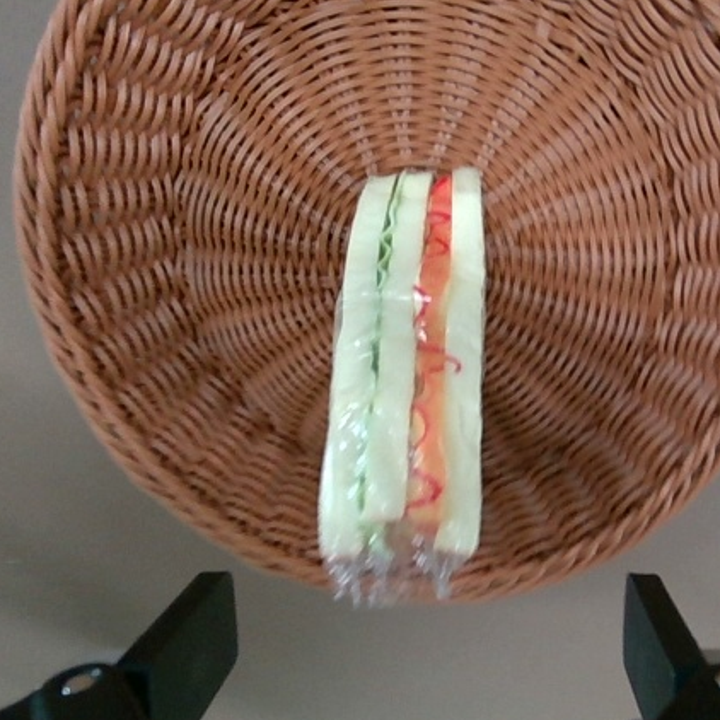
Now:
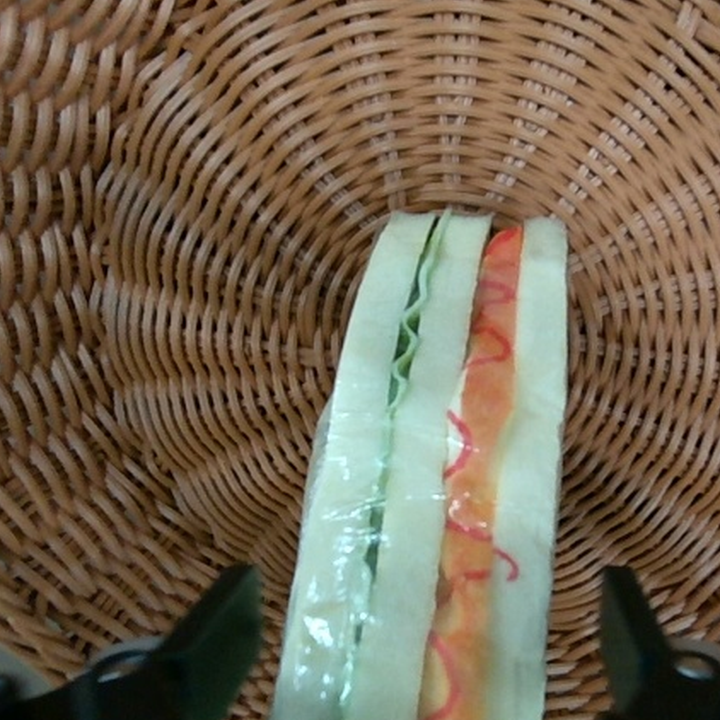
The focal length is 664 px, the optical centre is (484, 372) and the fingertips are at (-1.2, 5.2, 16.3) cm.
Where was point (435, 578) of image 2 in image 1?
[412, 374]
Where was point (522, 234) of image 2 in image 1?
[451, 179]
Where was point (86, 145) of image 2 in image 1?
[166, 161]
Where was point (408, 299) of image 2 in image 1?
[383, 226]
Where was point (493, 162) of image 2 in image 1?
[431, 137]
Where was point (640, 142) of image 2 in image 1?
[525, 112]
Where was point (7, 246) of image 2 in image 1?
[126, 231]
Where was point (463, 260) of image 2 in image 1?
[416, 199]
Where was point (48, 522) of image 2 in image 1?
[167, 414]
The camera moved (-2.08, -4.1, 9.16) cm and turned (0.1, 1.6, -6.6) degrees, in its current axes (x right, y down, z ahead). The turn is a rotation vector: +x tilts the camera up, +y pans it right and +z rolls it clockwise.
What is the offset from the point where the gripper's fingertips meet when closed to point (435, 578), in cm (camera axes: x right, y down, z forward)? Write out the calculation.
Same point in image 1: (412, 374)
Lens distortion: small
Without the rotation = (412, 374) rotated by (-0.1, -1.6, 6.6) degrees = (393, 366)
Parallax in y = 366 - 578 = -212 px
Pixels from centre = 366 - 372 = -6 px
Depth = (focal length · move down - pixels from centre · move ahead) / parallax = (664 · (-4.1) - (-6) · 9.16) / (-212) = (-2722.4 - (-54.96)) / (-212) = -2667.44 / (-212) = 12.6 cm
Right of the camera = (x - centre x) · depth / focal length = (435 - 484) · 12.6 / 664 = -0.9 cm
Down from the camera = (y - centre y) · depth / focal length = (578 - 372) · 12.6 / 664 = 3.9 cm
Offset = (right, down, depth) - fingertips = (-0.9, 3.9, 12.6) - (-1.2, 5.2, 16.3) = (0.3, -1.3, -3.7) cm
Would the fingertips close on that exact spot? no
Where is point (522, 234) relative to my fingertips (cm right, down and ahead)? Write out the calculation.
Same point in image 1: (451, 179)
Lens distortion: small
Without the rotation = (451, 179) rotated by (-0.1, -1.6, 6.6) degrees = (455, 176)
Parallax in x = 455 - 522 = -67 px
Pixels from centre = 455 - 484 = -29 px
Depth = (focal length · move right - pixels from centre · move ahead) / parallax = (664 · (-2.08) - (-29) · 9.16) / (-67) = (-1381.12 - (-265.64)) / (-67) = -1115.48 / (-67) = 16.6 cm
Right of the camera = (x - centre x) · depth / focal length = (522 - 484) · 16.6 / 664 = 1.0 cm
Down from the camera = (y - centre y) · depth / focal length = (234 - 372) · 16.6 / 664 = -3.5 cm
Offset = (right, down, depth) - fingertips = (1.0, -3.5, 16.6) - (-1.2, 5.2, 16.3) = (2.2, -8.7, 0.3) cm
Would the fingertips close on that exact spot? no
